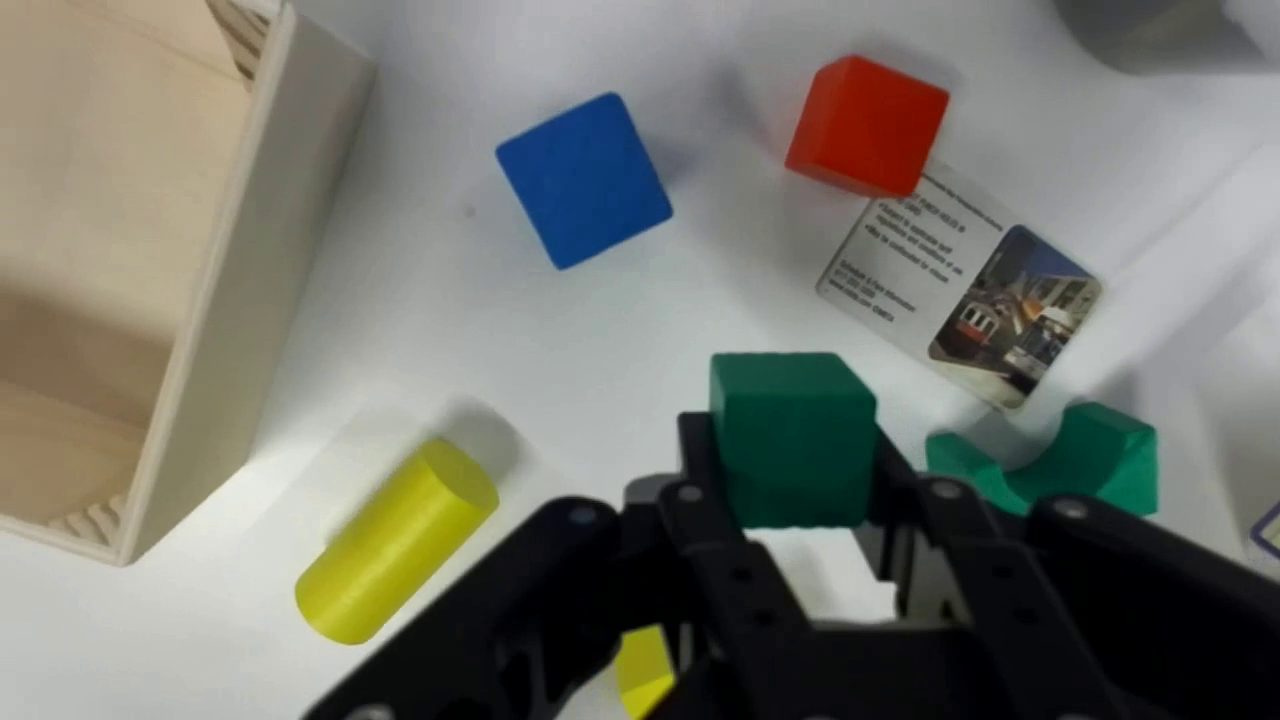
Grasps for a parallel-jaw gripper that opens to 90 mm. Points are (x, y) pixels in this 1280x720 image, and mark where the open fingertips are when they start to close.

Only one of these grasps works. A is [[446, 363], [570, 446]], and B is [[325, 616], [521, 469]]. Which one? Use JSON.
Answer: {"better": "B", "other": "misses"}

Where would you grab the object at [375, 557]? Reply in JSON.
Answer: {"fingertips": [[337, 476], [463, 574]]}

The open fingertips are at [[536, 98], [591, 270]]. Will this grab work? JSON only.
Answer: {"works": true}

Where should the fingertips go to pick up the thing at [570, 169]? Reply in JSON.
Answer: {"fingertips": [[495, 224], [676, 133]]}

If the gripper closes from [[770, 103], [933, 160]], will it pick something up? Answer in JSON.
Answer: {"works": true}

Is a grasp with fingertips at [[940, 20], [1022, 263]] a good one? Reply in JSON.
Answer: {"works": false, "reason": "misses"}

